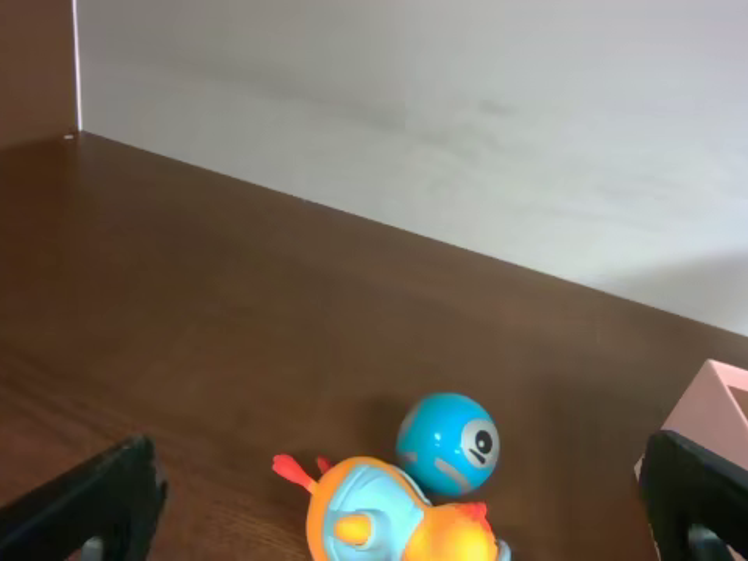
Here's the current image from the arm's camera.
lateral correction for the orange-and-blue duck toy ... Left
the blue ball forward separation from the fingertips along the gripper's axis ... 0.137m
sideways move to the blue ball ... Right: 0.022m
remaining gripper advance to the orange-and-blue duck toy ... 0.081m
